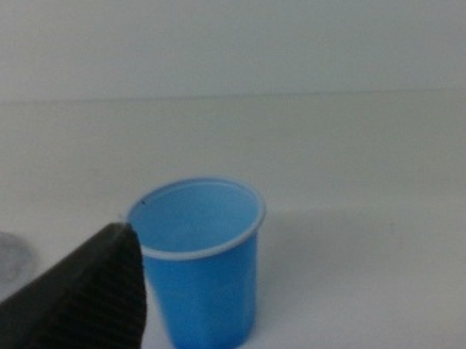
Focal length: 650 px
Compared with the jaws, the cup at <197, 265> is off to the left.
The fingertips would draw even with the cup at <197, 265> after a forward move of 16.3 cm.
